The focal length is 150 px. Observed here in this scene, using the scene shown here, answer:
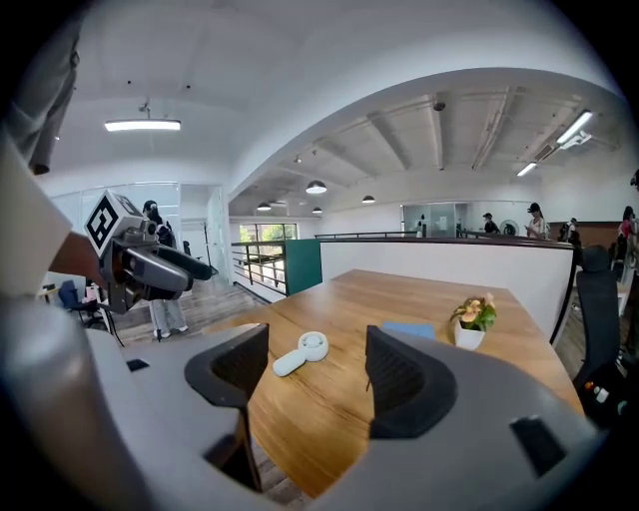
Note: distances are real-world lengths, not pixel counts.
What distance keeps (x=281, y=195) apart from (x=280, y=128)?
14.792ft

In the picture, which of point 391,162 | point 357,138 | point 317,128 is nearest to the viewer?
point 317,128

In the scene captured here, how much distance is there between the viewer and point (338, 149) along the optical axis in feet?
13.207

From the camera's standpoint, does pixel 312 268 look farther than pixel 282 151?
No

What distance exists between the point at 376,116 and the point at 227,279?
5.019 m

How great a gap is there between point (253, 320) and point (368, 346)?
52.8cm

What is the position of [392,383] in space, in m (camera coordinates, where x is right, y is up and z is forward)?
(0.035, -0.064, 0.054)

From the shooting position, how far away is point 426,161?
13.825ft

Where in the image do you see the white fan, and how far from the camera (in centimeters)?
[301,351], 31.2 centimeters

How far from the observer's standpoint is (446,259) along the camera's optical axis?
71.6cm

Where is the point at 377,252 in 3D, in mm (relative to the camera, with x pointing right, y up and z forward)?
(402, -1, 1012)

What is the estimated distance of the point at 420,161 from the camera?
169.72 inches

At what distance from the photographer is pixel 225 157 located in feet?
9.412

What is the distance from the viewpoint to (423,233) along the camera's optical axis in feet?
17.079

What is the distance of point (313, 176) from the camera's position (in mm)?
5192

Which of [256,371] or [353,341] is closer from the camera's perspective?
[256,371]

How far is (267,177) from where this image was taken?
506.2cm

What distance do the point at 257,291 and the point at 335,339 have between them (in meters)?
2.535
